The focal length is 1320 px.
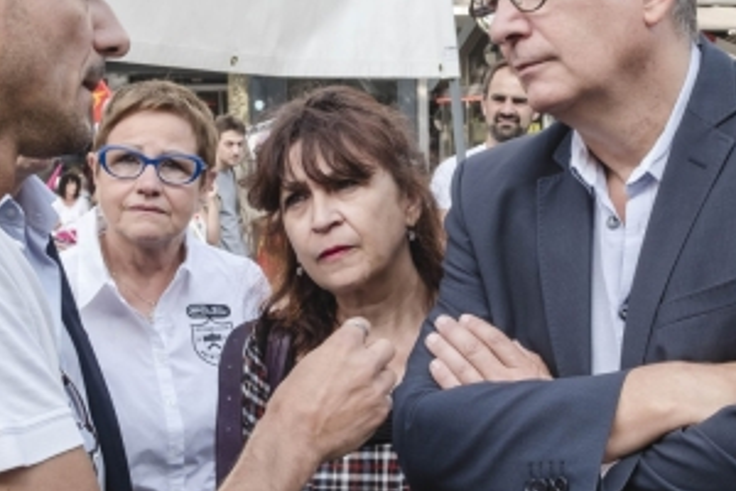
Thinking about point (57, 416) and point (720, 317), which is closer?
point (57, 416)

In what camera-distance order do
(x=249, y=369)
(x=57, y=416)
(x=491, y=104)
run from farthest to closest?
1. (x=491, y=104)
2. (x=249, y=369)
3. (x=57, y=416)

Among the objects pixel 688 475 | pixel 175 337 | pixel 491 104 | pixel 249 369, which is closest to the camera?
pixel 688 475

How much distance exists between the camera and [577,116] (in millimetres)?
2197

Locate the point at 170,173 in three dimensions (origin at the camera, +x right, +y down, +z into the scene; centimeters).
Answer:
(-53, -19, 351)

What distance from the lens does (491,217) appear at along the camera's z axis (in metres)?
2.28

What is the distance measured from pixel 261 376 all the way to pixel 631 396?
103 cm

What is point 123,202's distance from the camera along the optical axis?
348 centimetres

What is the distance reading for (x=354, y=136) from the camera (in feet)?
9.54

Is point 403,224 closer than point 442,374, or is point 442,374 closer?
point 442,374

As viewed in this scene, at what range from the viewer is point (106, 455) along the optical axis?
2.06m

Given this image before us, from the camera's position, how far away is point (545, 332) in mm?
2179

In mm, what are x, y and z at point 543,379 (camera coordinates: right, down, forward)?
(276, 210, 2089)

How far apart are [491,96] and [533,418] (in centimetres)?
422

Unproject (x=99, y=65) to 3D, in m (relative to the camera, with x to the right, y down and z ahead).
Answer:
(-0.39, -0.26, 1.91)

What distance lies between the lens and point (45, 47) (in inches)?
63.2

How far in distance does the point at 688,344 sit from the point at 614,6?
57cm

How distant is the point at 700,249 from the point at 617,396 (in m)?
0.26

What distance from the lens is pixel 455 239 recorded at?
2.37 meters

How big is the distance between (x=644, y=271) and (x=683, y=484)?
1.08 feet

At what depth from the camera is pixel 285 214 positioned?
2919 millimetres

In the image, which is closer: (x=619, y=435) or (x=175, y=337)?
(x=619, y=435)

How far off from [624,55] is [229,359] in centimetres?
116
